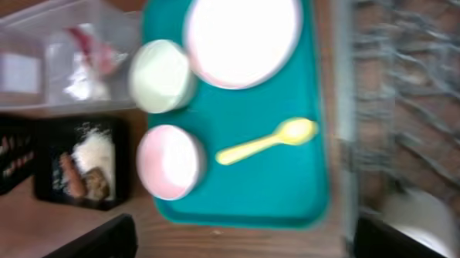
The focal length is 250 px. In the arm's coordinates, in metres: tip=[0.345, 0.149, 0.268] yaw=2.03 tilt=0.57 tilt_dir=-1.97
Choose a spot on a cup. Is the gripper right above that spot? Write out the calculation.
Cup: at (417, 222)
Going straight down, the gripper lands at: (322, 160)
Gap right in the image ≈ 0.091 m
Gap up in the image ≈ -0.041 m
Image right, in the arm's axes = (cos(yaw), sin(yaw)) = (cos(2.03), sin(2.03)) = (-0.443, 0.896)
Image up, in the arm's axes = (-sin(yaw), cos(yaw)) = (-0.896, -0.443)
Move = gap right × image right + gap up × image up = 0.091 × (-0.443, 0.896) + (-0.041) × (-0.896, -0.443) = (-0.004, 0.100) m
Target = tip + move = (0.345, 0.149) + (-0.004, 0.100) = (0.341, 0.249) m
Distance to move = √((-0.004)² + 0.100²) = 0.100 m
Lined up (within 0.02 m)? 0.100 ≥ 0.02, so no
